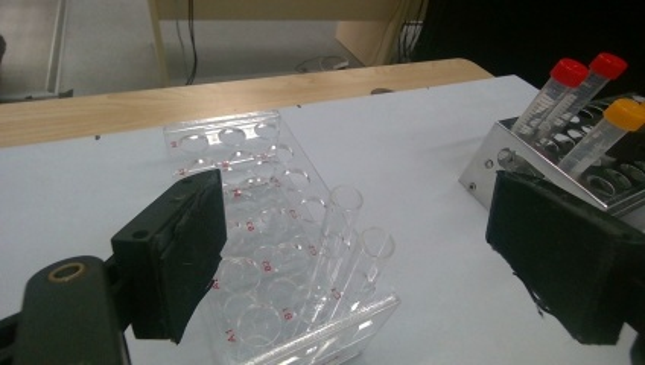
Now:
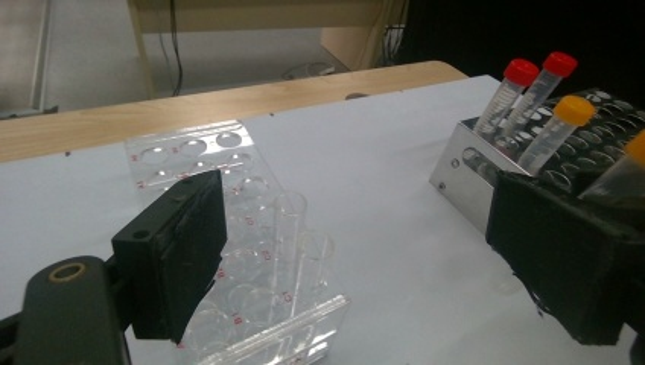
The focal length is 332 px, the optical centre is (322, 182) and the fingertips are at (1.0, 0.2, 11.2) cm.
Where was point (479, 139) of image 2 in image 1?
[518, 140]
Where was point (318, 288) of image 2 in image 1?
[370, 286]
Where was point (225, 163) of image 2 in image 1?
[264, 153]
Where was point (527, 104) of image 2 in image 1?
[567, 105]
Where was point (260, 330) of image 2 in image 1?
[308, 329]
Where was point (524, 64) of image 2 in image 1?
[573, 64]
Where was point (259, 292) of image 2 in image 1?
[305, 288]
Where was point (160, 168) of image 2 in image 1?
[199, 155]
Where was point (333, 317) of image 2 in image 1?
[381, 317]
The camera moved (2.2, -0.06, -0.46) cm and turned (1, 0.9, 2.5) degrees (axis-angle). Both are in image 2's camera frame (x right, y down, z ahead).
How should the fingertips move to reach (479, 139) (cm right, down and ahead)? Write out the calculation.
Match in image 1: (518, 140)
Lens distortion: small
Corrected for the turn = (518, 140) rotated by (-1, -0.9, -2.5) degrees = (509, 138)
Parallax in x = 509 − 479 = 30 px
Pixels from centre = 509 − 322 = 187 px
Depth = (focal length × move right − pixels from centre × move ahead) / parallax = (332 × 2.2 − 187 × (-0.46)) / 30 = (730.4 − (-86.02)) / 30 = 816.42 / 30 = 27.2 cm
Right of the camera ≈ 13.0 cm
Down from the camera ≈ -3.6 cm
Offset = (right, down, depth) − fingertips = (13.0, -3.6, 27.2) − (1.0, 0.2, 11.2) = (12.0, -3.8, 16.0) cm
If I closed now, would that point be between the fingertips? no
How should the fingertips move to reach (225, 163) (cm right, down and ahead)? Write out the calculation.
Match in image 1: (264, 153)
Lens distortion: small
Corrected for the turn = (264, 153) rotated by (-1, -0.9, -2.5) degrees = (258, 161)
Parallax in x = 258 − 225 = 33 px
Pixels from centre = 258 − 322 = -64 px
Depth = (focal length × move right − pixels from centre × move ahead) / parallax = (332 × 2.2 − (-64) × (-0.46)) / 33 = (730.4 − 29.44) / 33 = 700.96 / 33 = 21.2 cm
Right of the camera = (x − centre x) × depth / focal length = (225 − 322) × 21.2 / 332 = -6.2 cm
Down from the camera = (y − centre y) × depth / focal length = (163 − 182) × 21.2 / 332 = -1.2 cm
Offset = (right, down, depth) − fingertips = (-6.2, -1.2, 21.2) − (1.0, 0.2, 11.2) = (-7.2, -1.4, 10.0) cm
If I closed now, would that point be between the fingertips? no
